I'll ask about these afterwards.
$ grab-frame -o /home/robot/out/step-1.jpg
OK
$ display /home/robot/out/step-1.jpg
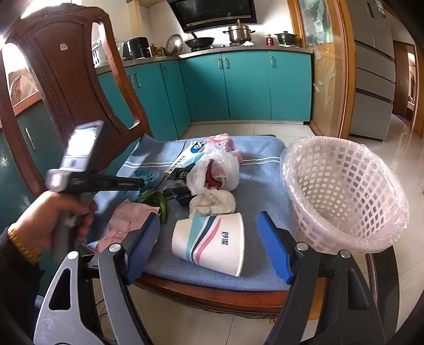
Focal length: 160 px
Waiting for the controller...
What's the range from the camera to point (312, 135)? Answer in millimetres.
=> 1271 millimeters
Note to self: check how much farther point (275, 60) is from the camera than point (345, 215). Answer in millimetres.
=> 794 millimeters
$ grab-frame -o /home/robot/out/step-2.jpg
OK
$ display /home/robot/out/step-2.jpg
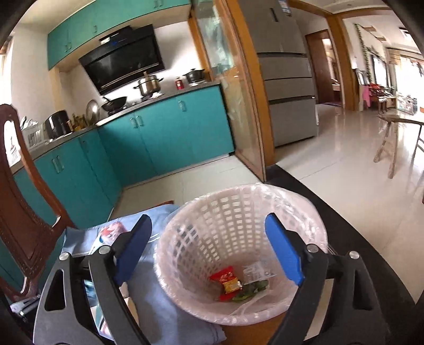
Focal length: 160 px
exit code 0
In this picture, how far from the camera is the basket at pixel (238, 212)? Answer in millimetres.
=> 373 millimeters
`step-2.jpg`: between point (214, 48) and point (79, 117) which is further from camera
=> point (79, 117)
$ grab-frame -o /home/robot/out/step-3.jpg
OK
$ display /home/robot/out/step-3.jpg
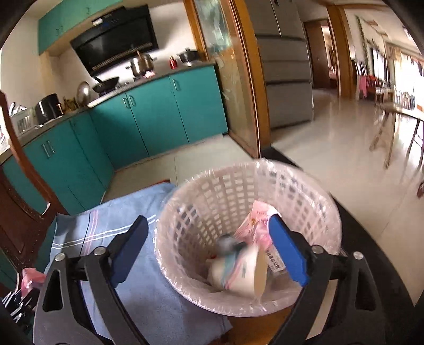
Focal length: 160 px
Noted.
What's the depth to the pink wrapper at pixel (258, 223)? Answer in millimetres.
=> 324 millimeters
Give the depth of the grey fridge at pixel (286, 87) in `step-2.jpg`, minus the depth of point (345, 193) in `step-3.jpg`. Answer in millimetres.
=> 607 millimeters
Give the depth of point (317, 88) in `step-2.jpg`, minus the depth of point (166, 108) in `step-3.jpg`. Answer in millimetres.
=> 1560 millimeters
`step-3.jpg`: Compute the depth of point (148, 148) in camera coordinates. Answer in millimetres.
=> 1524 millimeters
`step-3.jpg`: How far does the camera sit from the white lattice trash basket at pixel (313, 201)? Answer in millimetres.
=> 225 millimeters
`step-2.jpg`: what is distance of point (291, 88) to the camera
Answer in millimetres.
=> 1334 millimeters
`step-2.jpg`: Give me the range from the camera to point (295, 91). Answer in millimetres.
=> 1356 millimeters
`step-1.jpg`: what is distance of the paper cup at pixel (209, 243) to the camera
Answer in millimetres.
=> 182 millimeters
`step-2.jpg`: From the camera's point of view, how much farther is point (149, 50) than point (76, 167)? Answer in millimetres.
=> 455 millimeters
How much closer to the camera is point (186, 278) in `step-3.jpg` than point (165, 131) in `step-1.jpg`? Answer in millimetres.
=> 1068 millimeters
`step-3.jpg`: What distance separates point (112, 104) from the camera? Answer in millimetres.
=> 1209 millimeters
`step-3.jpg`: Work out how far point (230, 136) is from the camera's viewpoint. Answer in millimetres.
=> 1643 millimeters
